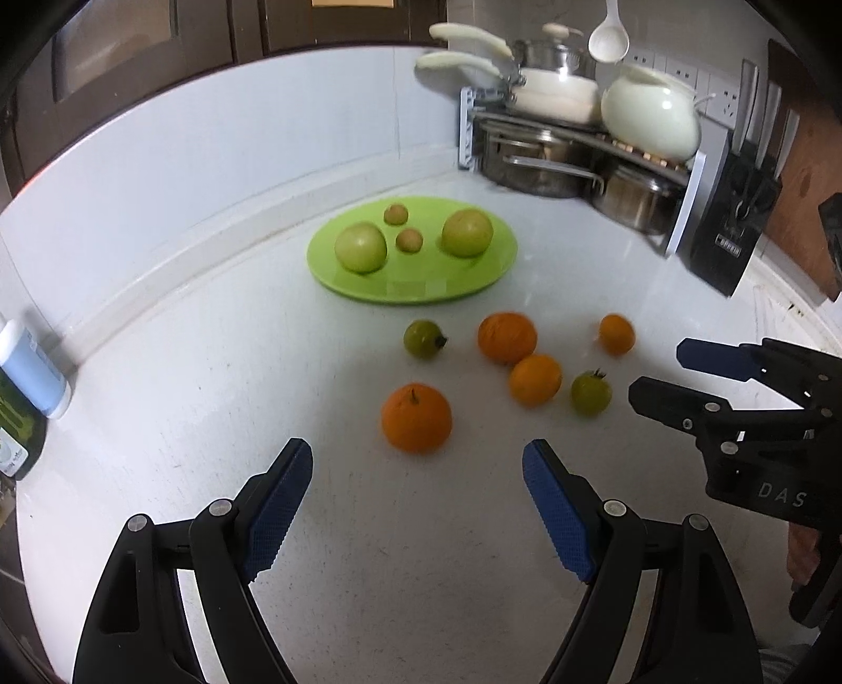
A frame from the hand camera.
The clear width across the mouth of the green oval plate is 200 mm.
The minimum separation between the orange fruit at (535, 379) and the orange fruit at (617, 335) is 64 mm.
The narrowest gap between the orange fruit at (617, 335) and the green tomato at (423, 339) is 126 mm.
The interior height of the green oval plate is 15 mm.
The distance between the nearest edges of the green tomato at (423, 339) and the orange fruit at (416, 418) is 46 mm.
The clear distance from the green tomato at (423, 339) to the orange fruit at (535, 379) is 53 mm.
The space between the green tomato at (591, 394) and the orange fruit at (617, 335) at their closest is 47 mm.
